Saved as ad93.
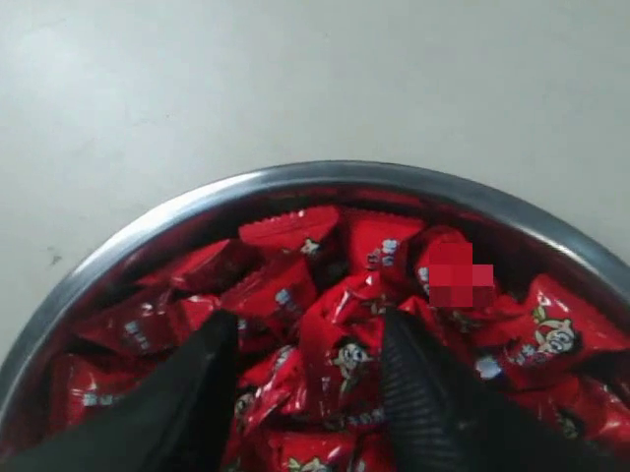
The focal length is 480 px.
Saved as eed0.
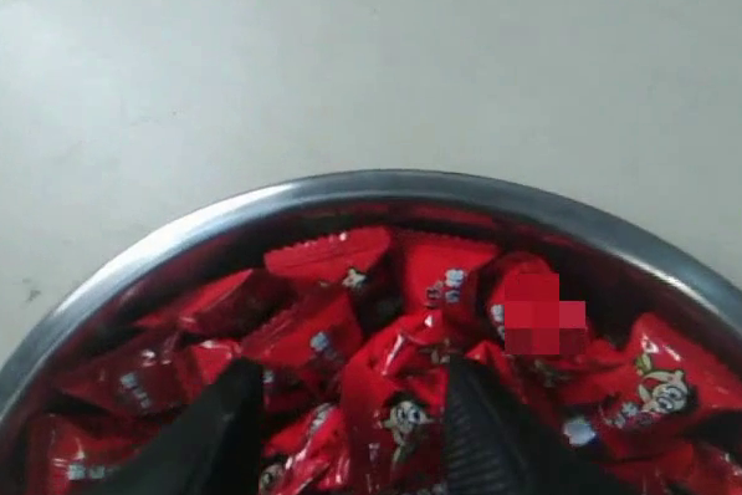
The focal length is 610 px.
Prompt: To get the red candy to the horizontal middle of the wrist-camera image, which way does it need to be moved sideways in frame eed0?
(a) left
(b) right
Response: b

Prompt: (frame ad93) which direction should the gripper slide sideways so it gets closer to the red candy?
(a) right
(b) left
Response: b

